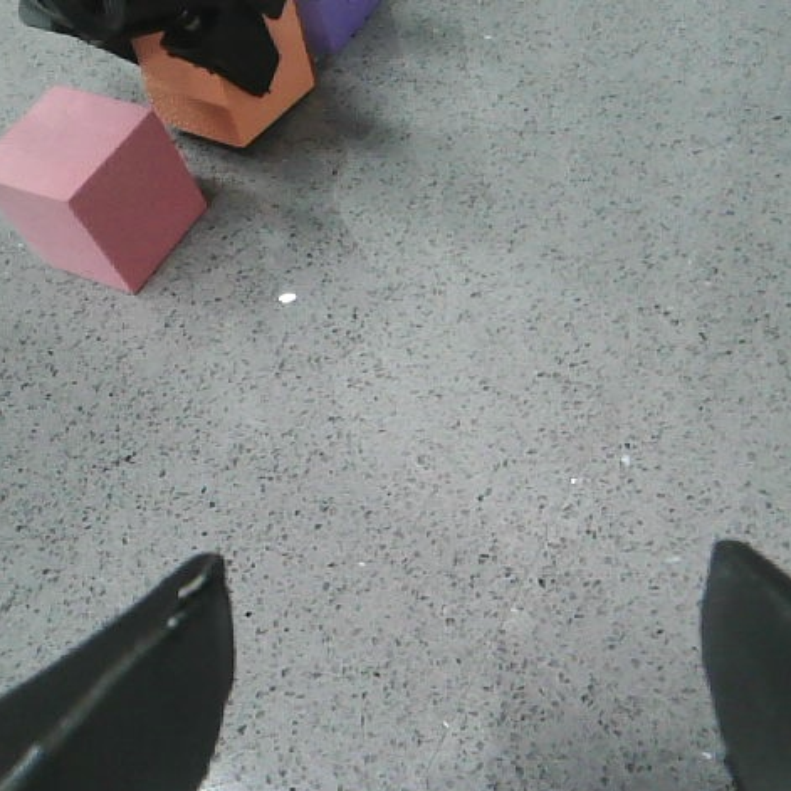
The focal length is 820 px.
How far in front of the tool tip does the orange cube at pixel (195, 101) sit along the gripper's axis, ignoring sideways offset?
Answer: 325 millimeters
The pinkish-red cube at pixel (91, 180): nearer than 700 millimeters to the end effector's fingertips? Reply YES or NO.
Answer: YES
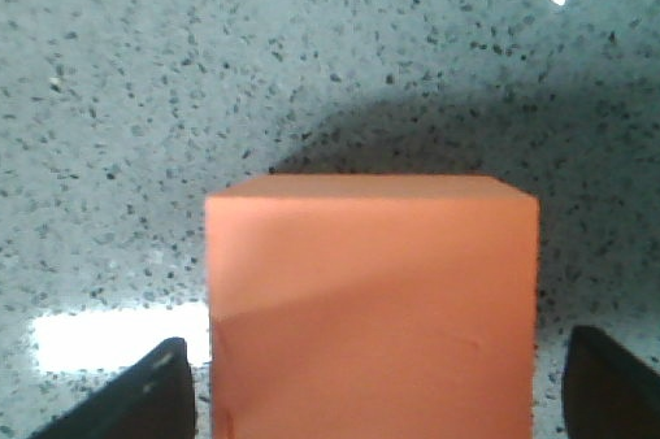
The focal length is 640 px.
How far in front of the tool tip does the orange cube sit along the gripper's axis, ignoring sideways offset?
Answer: 6 millimeters
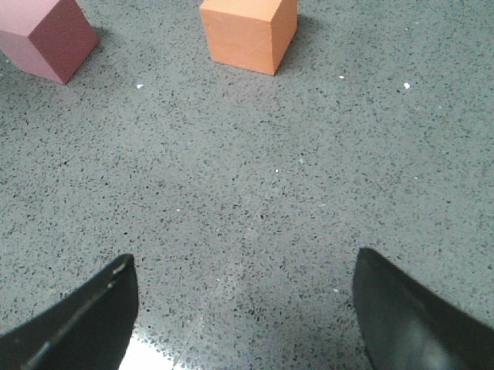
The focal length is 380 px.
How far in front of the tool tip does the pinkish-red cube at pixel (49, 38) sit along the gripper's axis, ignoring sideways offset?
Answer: 250 millimeters
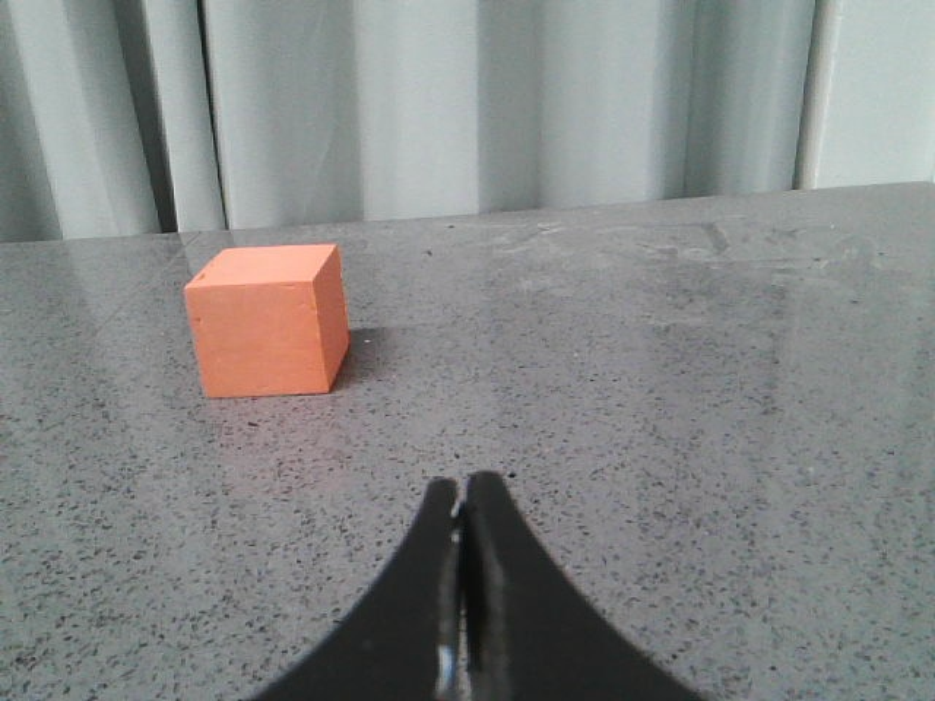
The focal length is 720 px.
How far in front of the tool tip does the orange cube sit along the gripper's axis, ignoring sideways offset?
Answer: 221 millimeters
